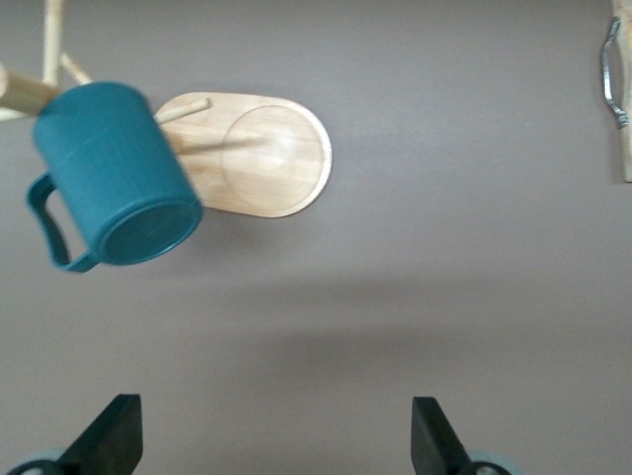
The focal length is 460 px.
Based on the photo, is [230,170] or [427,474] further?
[230,170]

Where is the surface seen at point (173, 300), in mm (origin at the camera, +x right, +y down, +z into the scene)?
(-173, 76, 551)

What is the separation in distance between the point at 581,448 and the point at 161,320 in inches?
20.32

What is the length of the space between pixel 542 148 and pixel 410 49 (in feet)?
0.603

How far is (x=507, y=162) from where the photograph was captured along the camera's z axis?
0.513 m

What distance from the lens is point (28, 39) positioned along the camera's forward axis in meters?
0.535

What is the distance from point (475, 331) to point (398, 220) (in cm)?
15.6

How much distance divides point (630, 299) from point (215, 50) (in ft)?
1.802

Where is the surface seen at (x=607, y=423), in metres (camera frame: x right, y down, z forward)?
(0.335, 0.213, 0.530)

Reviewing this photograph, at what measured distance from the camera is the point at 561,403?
53.1cm

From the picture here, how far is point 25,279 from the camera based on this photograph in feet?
1.837

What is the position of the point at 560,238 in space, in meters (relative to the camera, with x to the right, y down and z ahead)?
(0.274, 0.001, 0.516)

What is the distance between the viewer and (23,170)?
54.9 cm

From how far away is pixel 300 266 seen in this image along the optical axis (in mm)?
537

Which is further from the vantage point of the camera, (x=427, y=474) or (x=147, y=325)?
(x=147, y=325)

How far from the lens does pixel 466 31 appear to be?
1.655 feet

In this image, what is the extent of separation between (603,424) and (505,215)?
0.267 m

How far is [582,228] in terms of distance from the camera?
513 millimetres

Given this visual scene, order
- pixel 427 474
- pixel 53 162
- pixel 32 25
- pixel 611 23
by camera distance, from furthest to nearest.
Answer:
pixel 32 25 → pixel 611 23 → pixel 53 162 → pixel 427 474

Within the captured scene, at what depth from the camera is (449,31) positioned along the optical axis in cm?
50.6

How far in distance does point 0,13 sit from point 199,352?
18.61 inches

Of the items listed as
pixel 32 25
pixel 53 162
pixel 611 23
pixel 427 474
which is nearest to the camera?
pixel 427 474

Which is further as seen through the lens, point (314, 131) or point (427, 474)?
point (314, 131)
